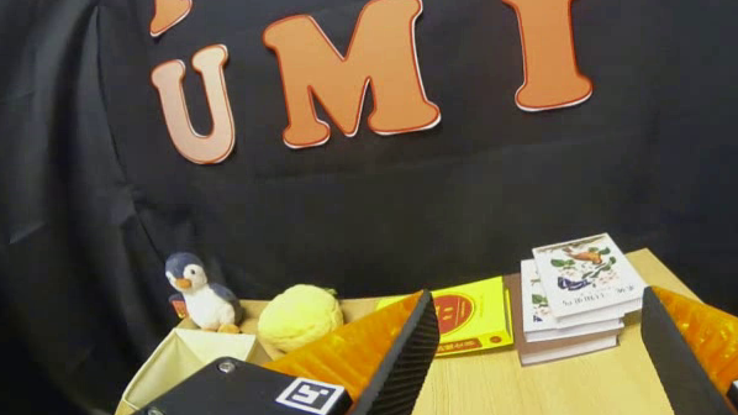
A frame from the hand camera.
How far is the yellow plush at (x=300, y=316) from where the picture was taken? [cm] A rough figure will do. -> Close to 70 centimetres.
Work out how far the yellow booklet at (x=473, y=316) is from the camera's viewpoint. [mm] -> Roughly 615 millimetres from the viewpoint.
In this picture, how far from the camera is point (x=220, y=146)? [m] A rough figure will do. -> Around 0.95 metres.
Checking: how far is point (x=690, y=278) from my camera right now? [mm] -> Around 742 millimetres.
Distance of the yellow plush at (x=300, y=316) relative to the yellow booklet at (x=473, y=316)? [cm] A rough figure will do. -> I get 30 centimetres.
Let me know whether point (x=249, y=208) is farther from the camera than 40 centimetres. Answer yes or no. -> Yes
